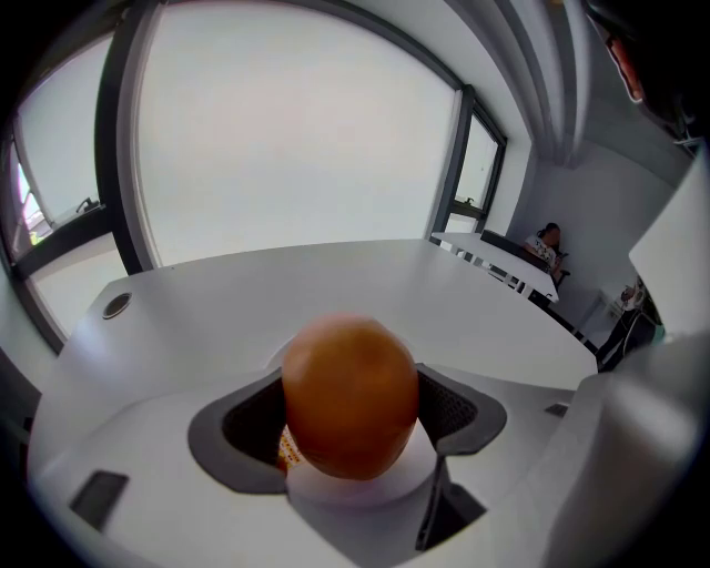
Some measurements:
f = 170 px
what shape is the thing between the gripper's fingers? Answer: roundish, like a ball
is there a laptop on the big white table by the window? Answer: no, there isn't
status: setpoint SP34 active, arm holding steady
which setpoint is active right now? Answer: SP34
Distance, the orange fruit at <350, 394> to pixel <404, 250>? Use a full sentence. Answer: The estimated distance from pixel <404, 250> to the orange fruit at <350, 394> is 43.7 cm.
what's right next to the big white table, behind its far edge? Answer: a large window
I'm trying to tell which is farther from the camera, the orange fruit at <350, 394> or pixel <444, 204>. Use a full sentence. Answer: Of the orange fruit at <350, 394> and pixel <444, 204>, the more distant from the viewpoint is pixel <444, 204>.
